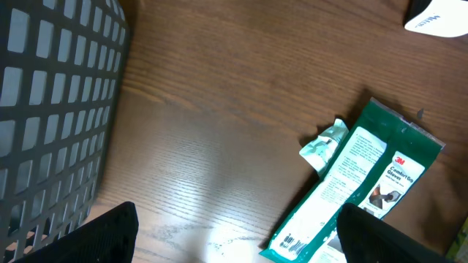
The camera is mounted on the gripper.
> left or right for the packet located at column 317, row 152
Right.
> how far ahead of the gripper tips is the packet located at column 317, row 152 along its axis
0.236m.
